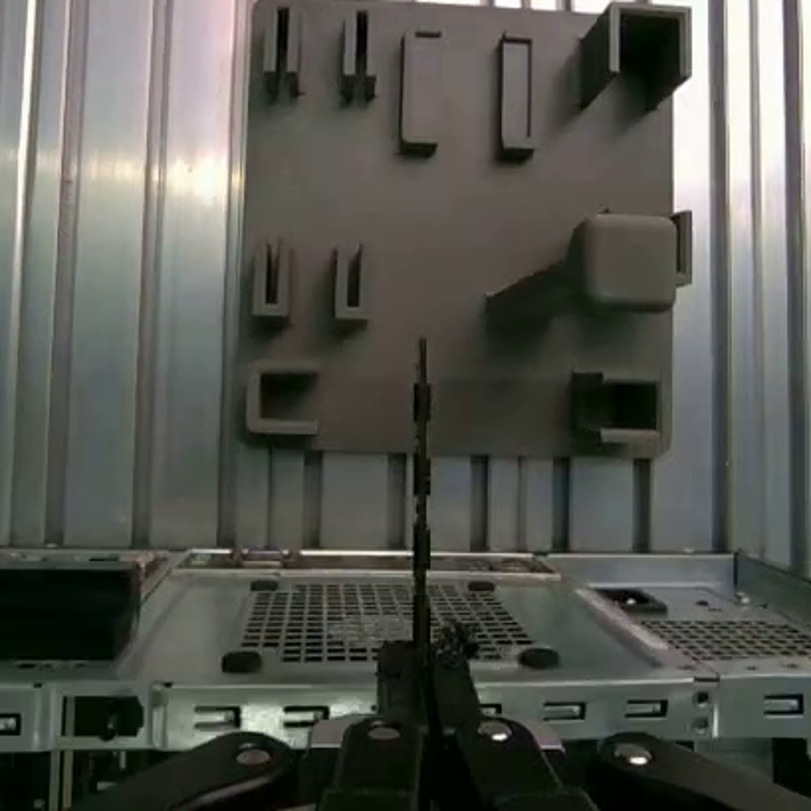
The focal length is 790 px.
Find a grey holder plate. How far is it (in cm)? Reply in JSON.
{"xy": [461, 171], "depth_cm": 37.6}
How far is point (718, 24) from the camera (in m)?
0.398
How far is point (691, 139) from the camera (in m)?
0.390
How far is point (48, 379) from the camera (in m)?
0.364
